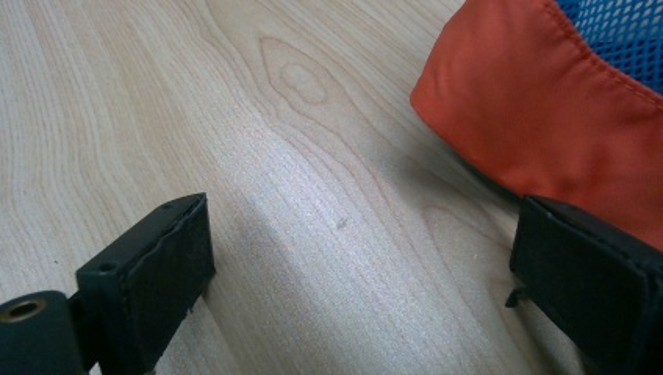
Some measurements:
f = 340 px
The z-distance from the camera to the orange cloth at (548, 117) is 0.09m.
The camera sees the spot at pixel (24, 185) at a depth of 0.11m.
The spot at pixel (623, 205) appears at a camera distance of 0.08m.
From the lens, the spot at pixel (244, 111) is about 0.13m away.
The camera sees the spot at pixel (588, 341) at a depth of 0.06m.
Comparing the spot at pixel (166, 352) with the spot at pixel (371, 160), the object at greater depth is the spot at pixel (371, 160).
